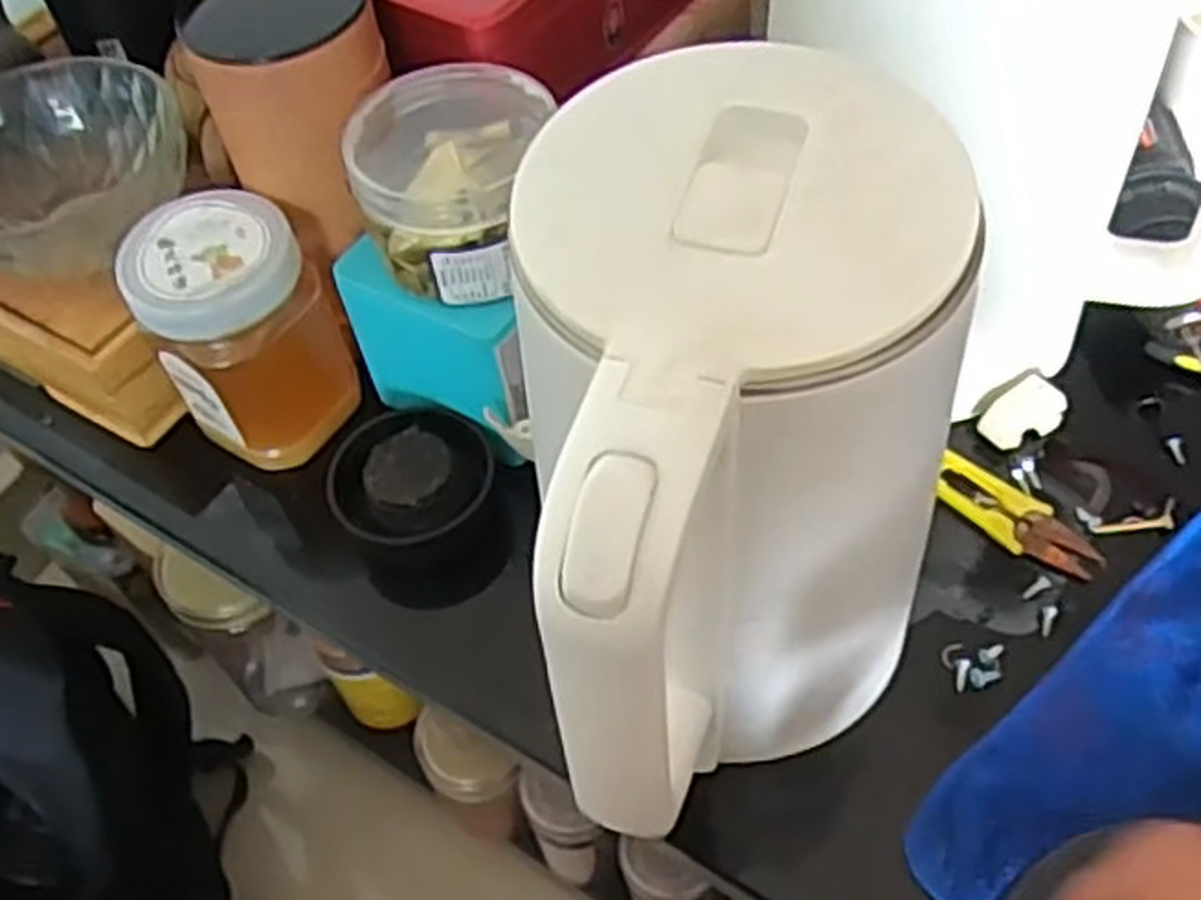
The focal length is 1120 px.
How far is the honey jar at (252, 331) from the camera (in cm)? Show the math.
Edge pixels: (165, 202), (311, 459)
Physical size ≈ 13.2 cm
Apparent size = sqrt((311 - 165)^2 + (459 - 202)^2) = 296 px
Distance = focal length * physical size / apparent size = 1120 * 13.2 / 296 = 49.9 cm
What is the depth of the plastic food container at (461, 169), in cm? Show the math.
Edge pixels: (448, 63), (448, 306)
Physical size ≈ 9.8 cm
Apparent size = 306 - 63 = 243 px
Distance = focal length * physical size / apparent size = 1120 * 9.8 / 243 = 45.2 cm
